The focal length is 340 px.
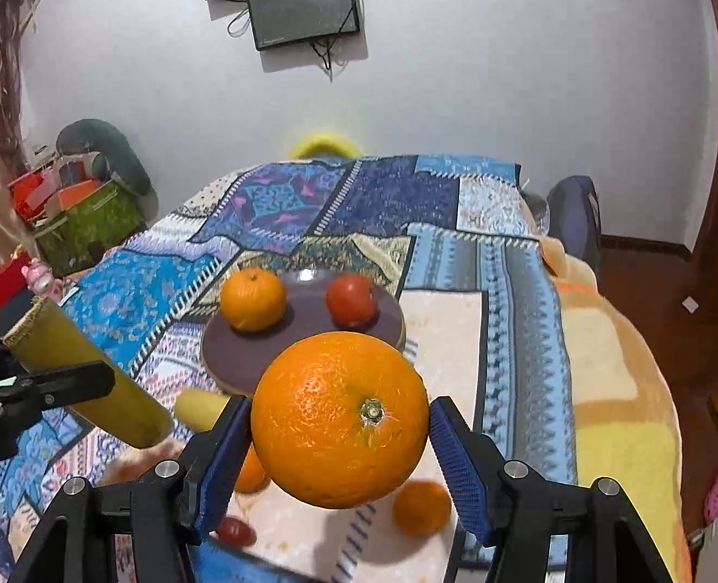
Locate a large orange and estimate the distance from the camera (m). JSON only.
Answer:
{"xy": [340, 420], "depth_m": 0.092}

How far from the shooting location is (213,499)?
0.065 meters

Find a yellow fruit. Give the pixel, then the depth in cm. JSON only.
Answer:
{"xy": [199, 408], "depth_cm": 23.4}

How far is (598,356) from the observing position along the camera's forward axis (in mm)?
263

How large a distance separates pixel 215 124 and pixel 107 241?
2.398 ft

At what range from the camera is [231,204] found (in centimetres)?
53.9

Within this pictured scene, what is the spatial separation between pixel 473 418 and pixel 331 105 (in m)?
1.300

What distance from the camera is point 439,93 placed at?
113.9 cm

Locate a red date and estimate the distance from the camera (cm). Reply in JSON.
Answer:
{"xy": [235, 530], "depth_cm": 16.3}

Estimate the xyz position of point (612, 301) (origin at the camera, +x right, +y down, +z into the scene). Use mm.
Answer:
(1104, 16, 1165)

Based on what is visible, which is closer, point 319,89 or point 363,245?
point 363,245

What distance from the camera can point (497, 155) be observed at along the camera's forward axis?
4.153 feet

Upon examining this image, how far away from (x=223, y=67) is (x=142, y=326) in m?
1.263

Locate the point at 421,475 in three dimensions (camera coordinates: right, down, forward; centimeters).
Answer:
(4.6, 12.8, 21.0)

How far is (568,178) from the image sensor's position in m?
1.168

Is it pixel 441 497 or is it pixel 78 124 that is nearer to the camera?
pixel 441 497

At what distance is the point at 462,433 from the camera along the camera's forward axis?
0.284 feet

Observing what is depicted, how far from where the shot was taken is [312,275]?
0.389 m

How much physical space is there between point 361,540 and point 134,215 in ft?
5.848

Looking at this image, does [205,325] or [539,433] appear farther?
[205,325]
